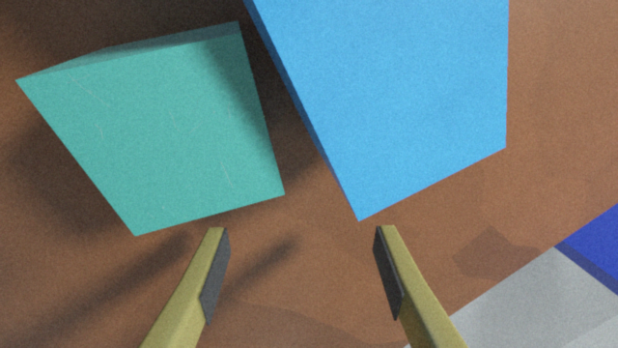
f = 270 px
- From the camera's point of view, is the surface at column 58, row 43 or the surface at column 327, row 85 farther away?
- the surface at column 58, row 43
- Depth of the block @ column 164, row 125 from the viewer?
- approx. 6.8 centimeters
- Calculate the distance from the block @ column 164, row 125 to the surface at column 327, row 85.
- approx. 4.2 centimeters
